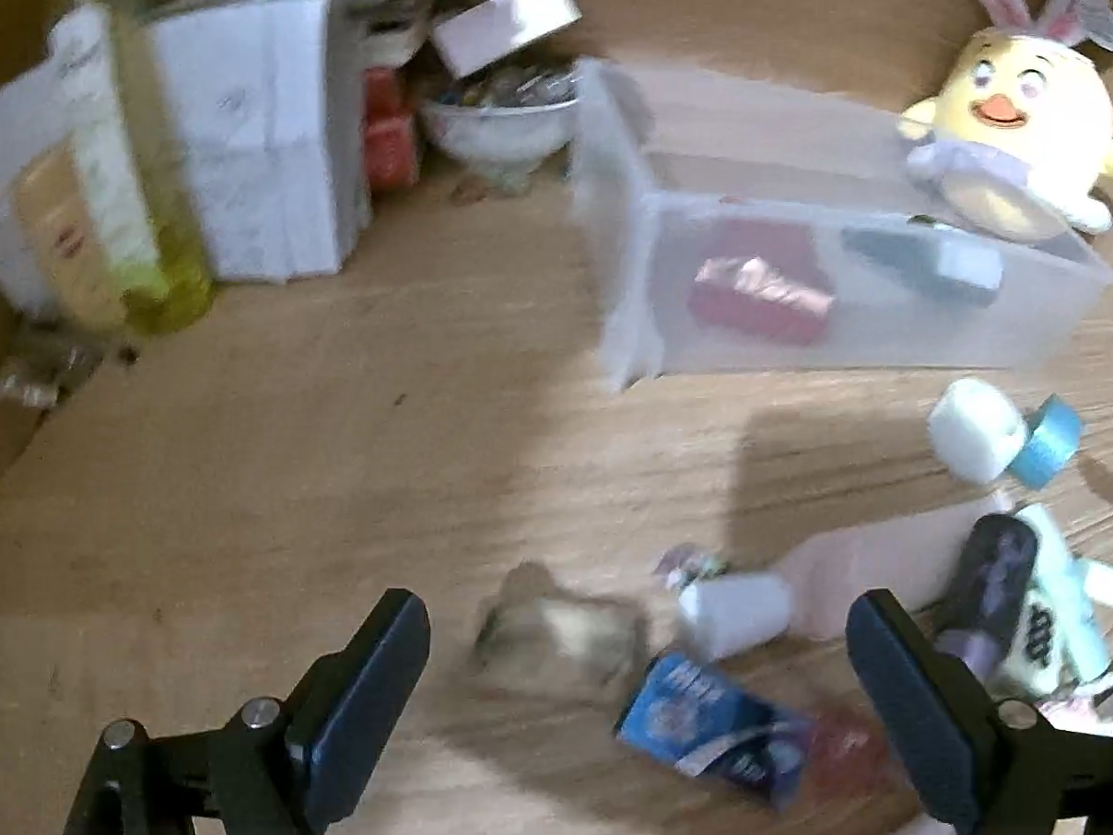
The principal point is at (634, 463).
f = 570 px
Express the location of the blue packet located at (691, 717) relative to the camera as a 3D vector in cm, with the axes being x right, y down, z forward. -> [1.4, 6.8, 12.8]
